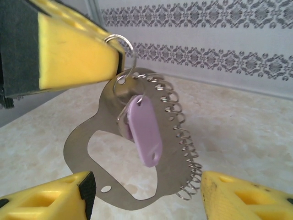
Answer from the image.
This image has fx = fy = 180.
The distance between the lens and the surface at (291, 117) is 42.3cm.
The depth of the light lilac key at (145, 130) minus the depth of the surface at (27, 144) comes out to -38.8cm.
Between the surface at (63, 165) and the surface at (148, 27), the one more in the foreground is the surface at (63, 165).
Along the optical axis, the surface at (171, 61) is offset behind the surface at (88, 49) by 60.2cm.
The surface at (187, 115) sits 48.9cm from the camera.
